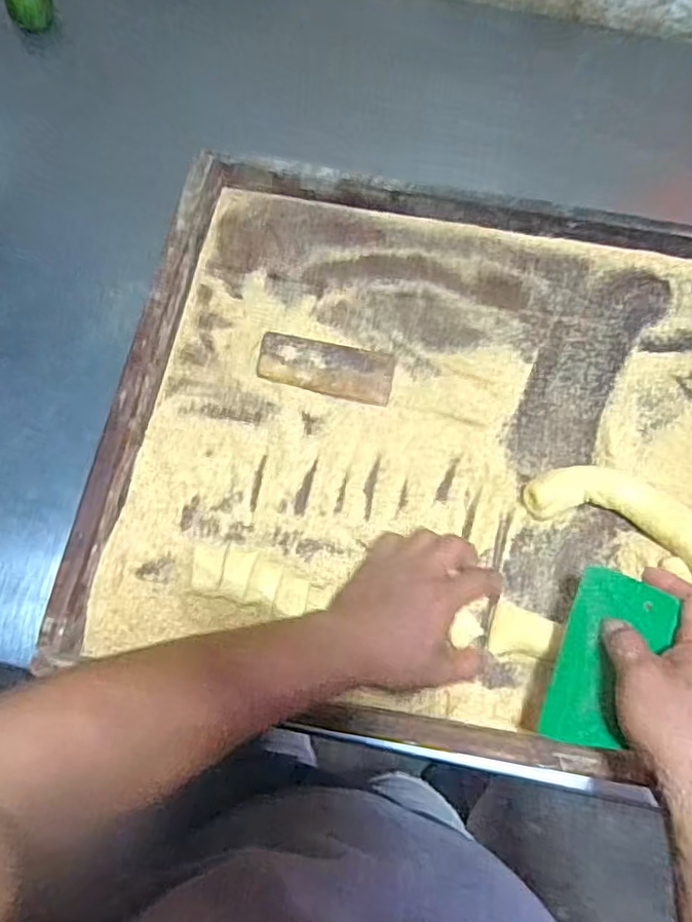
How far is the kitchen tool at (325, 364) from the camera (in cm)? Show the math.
Edges: (258, 354), (393, 382)
True size parallel to the image plane ≈ 13.1 cm
Apparent size = √((393 - 258)² + (382 - 354)²) = 138 px
Focal length ≈ 640 px
Distance = focal length × true size / apparent size = 640 × 13.1 / 138 = 60.8 cm
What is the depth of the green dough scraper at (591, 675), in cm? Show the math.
Edges: (637, 579), (581, 746)
True size parallel to the image plane ≈ 12.6 cm
Apparent size = √((637 - 581)² + (746 - 579)²) = 176 px
Distance = focal length × true size / apparent size = 640 × 12.6 / 176 = 45.8 cm
